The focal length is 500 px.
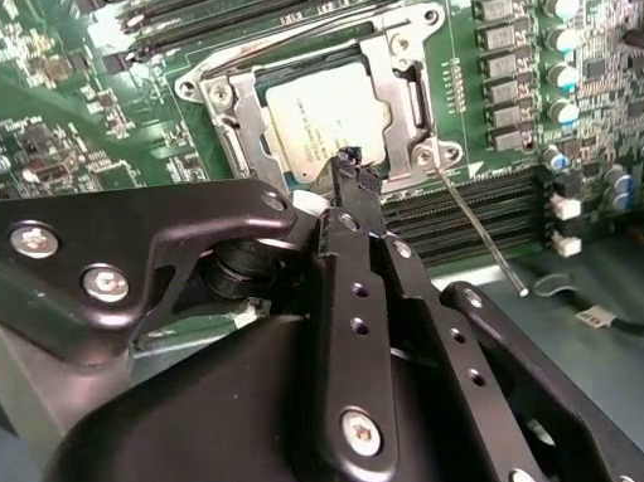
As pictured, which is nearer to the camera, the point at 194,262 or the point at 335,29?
the point at 194,262

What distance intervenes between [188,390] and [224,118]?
0.469ft

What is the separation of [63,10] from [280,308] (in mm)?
140

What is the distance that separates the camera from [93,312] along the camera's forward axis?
0.07 metres

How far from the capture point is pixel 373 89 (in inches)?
7.23

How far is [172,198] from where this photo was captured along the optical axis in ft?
0.31

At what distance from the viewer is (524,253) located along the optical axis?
237 millimetres

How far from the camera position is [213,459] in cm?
6.0

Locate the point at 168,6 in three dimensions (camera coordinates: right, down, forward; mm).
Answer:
(-54, -82, 168)

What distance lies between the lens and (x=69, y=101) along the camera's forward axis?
18.8 cm

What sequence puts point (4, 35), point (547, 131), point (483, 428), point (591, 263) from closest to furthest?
point (483, 428) < point (4, 35) < point (547, 131) < point (591, 263)

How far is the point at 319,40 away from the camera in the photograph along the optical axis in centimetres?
17.8

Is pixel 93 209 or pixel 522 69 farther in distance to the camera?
pixel 522 69

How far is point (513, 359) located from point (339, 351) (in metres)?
0.05

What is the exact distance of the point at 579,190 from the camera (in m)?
0.20

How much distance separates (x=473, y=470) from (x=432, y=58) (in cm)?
15.4

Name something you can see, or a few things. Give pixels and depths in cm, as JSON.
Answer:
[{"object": "free locking lever", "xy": [482, 229], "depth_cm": 21.8}, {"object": "cpu cover", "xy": [405, 61], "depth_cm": 18.3}]

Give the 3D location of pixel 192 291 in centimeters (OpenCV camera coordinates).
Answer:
(-2.7, 1.1, 10.5)
